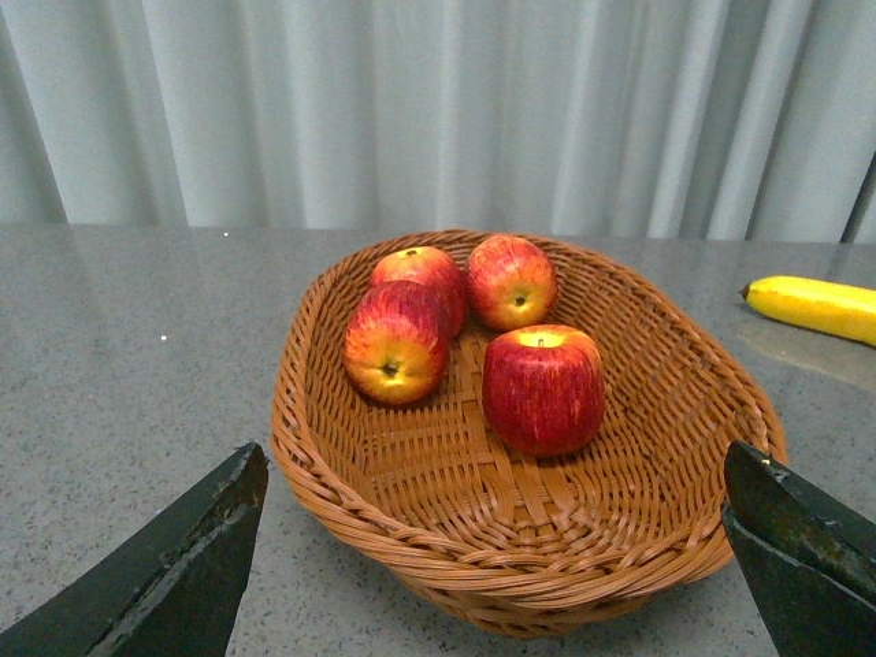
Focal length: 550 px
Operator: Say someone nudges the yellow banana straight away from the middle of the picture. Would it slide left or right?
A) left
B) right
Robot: B
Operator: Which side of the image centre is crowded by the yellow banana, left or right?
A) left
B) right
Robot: B
